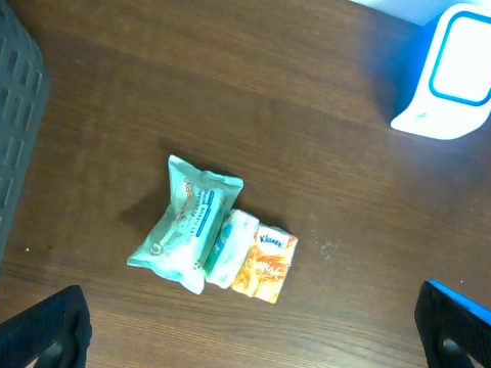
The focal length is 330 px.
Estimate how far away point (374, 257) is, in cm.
39.5
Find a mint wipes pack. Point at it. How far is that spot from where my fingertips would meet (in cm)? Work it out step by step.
Where the fingertips would meet: at (251, 302), depth: about 9.5 cm
Mint wipes pack: at (173, 251), depth: about 32.0 cm
Forward = object depth - fingertip depth = 32.0 - 9.5 = 22.5 cm
Right of the fingertips: about -7.8 cm
Down from the fingertips: about 3.1 cm
Distance = sqrt(forward^2 + right^2 + down^2) = sqrt(22.5^2 + (-7.8)^2 + 3.1^2) = 24.0 cm
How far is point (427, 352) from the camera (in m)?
0.09
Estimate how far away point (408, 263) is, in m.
0.40
